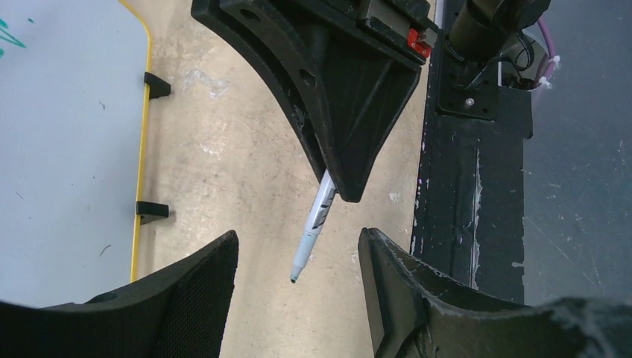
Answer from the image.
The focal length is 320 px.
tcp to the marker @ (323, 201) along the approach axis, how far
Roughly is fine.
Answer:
approximately 3 centimetres
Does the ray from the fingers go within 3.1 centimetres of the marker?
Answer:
yes
